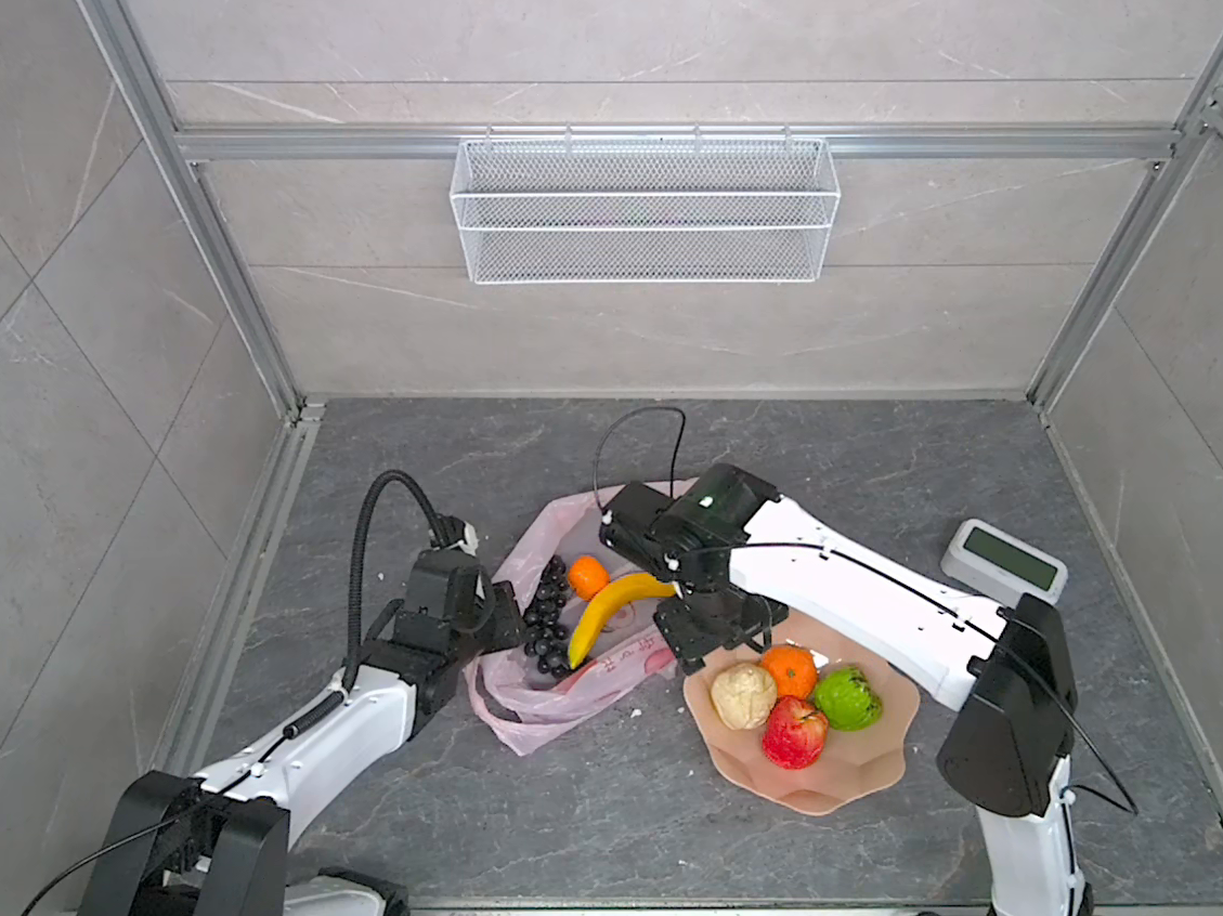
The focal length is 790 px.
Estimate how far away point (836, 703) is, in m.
0.84
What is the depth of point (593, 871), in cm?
80.6
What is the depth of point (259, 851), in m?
0.42
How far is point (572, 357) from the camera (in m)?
1.22
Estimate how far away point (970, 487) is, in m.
1.13
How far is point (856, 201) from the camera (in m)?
1.02
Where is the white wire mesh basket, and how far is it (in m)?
(522, 218), 0.901 m
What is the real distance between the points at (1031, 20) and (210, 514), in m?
1.15
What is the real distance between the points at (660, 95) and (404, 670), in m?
0.69
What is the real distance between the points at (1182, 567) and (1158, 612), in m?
0.08
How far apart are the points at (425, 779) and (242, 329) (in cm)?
68.0
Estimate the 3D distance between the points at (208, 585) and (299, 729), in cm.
66.0
